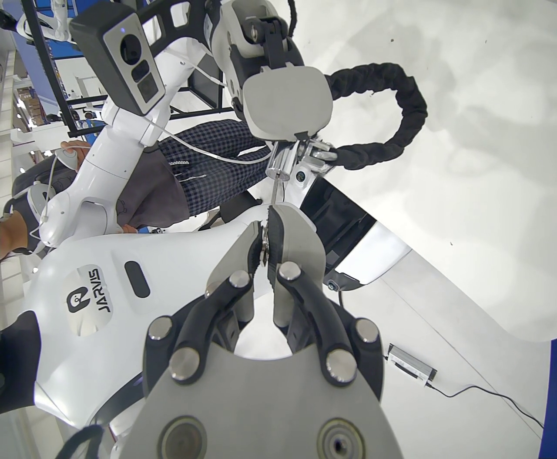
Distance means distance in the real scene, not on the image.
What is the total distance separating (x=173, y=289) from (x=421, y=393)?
1.93 meters

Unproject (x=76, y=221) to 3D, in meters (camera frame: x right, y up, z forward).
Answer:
(-0.387, 0.001, 0.401)

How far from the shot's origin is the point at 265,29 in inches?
5.09

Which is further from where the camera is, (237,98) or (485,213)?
(485,213)

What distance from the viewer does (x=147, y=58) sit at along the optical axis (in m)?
0.15

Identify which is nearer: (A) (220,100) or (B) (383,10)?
(B) (383,10)

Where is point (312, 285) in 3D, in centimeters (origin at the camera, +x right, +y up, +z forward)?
(1.5, -2.3, 7.6)

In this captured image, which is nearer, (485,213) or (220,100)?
(485,213)

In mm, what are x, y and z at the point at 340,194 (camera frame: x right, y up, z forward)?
(283, 111, 847)

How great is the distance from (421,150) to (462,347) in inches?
51.37

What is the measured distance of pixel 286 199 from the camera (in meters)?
1.04

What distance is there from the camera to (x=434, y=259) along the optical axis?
41.4 cm

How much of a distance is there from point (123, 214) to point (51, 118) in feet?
19.19

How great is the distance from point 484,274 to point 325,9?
583 mm

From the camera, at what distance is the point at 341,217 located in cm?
86.2

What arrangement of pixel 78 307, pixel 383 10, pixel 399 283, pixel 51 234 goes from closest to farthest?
pixel 78 307, pixel 383 10, pixel 51 234, pixel 399 283

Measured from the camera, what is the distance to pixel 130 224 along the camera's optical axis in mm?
784

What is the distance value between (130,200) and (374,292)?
143.4cm

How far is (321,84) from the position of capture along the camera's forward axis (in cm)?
13.6

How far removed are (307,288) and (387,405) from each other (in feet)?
8.20

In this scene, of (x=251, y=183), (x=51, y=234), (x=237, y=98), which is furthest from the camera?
(x=251, y=183)

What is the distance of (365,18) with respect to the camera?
1.095 ft

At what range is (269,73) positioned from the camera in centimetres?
13.1
